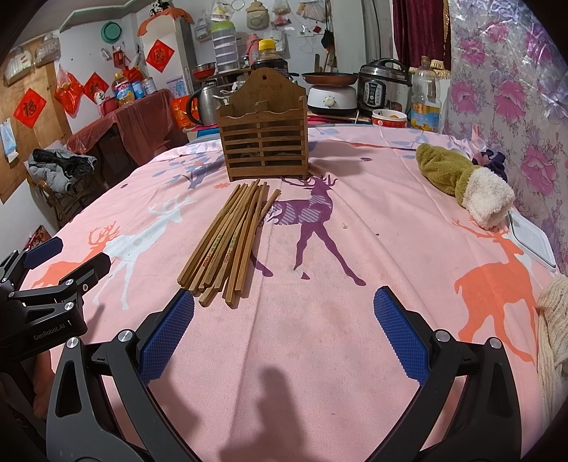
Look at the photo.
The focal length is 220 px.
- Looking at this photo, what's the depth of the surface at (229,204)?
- 12 inches.
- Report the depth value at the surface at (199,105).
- 38 inches.
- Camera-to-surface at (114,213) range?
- 13 inches.
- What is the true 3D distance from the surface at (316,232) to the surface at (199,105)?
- 42 inches.
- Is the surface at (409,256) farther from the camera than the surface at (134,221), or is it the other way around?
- The surface at (134,221).
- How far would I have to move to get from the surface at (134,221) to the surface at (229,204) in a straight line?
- 7 inches.
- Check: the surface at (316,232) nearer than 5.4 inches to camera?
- No.
